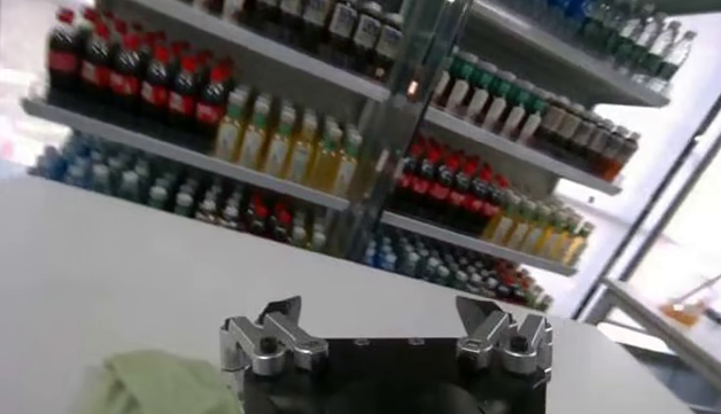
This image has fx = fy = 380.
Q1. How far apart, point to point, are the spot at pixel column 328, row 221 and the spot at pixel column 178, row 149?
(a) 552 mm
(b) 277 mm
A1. (a)

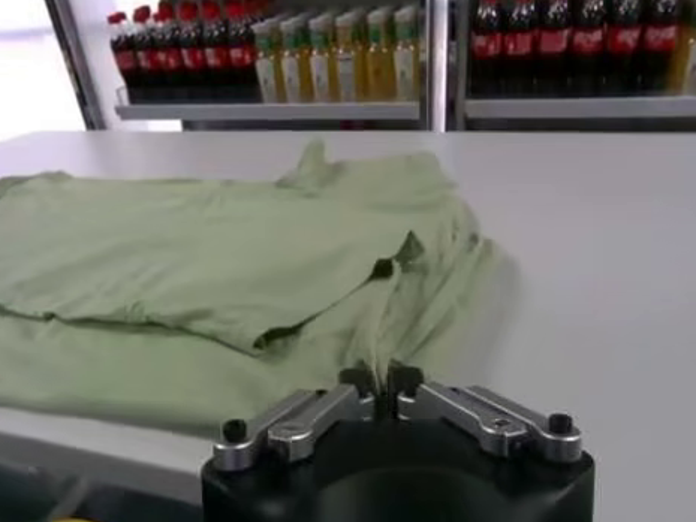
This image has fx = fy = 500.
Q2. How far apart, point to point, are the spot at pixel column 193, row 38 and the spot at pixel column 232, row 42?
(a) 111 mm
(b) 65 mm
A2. (a)

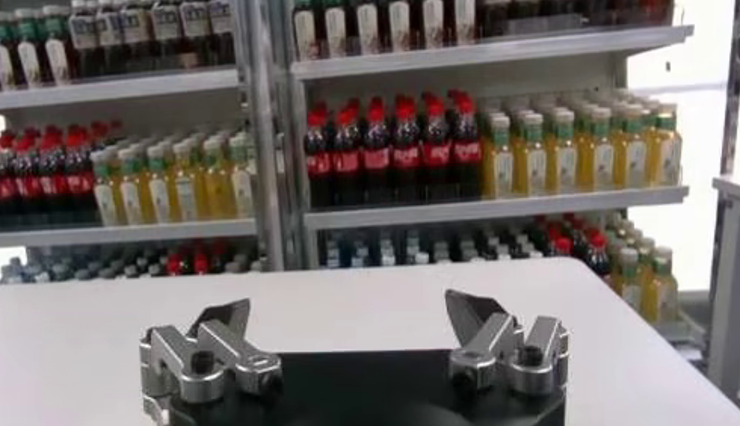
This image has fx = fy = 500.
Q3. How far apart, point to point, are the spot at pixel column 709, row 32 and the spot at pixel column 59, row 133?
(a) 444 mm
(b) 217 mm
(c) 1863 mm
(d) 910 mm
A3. (c)

